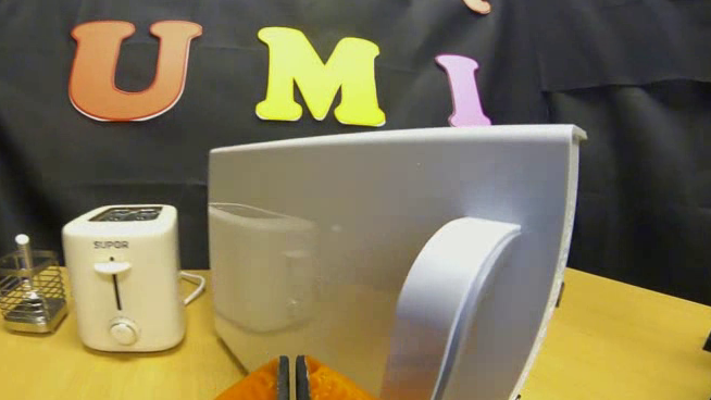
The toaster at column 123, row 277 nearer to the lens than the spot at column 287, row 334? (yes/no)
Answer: no
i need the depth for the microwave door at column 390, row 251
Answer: 142 millimeters
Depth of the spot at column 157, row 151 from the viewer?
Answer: 635 millimeters
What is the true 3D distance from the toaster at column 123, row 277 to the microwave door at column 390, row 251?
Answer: 260 millimeters
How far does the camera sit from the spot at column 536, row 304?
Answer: 102 millimeters
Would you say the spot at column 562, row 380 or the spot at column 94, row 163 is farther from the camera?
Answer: the spot at column 94, row 163
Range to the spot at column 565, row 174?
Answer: 95 millimeters
